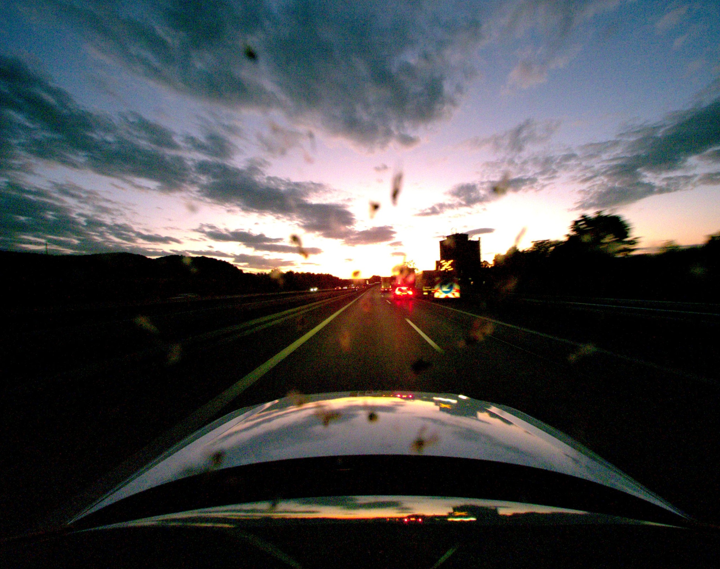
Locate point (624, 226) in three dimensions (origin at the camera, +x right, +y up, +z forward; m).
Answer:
(37.28, 8.01, 38.50)

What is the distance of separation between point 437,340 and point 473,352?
156cm

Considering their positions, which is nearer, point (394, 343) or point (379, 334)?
point (394, 343)

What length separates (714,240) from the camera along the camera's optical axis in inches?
1693

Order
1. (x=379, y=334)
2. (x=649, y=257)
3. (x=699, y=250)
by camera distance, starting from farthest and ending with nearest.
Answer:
(x=649, y=257)
(x=699, y=250)
(x=379, y=334)

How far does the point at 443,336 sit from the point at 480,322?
3.75 m

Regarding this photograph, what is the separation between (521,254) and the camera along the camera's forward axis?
241ft

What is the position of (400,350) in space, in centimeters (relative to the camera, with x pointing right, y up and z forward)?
(97, -155, 663)

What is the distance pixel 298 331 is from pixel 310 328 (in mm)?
732

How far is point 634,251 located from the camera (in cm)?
3910

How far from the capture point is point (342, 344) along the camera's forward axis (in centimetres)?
759

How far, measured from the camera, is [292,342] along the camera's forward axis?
26.1 feet

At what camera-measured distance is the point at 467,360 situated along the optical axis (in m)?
5.57

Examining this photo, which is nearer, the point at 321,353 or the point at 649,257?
the point at 321,353

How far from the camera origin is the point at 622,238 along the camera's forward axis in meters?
37.2

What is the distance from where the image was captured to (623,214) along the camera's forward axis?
4042cm

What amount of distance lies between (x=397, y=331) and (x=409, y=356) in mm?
3379

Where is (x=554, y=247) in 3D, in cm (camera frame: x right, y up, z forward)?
(3616, 678, 5113)

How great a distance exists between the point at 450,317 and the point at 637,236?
42715 mm

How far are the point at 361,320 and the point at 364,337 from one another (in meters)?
4.37

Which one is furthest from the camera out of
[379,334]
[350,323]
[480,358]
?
[350,323]

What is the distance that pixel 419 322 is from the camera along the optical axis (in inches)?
459
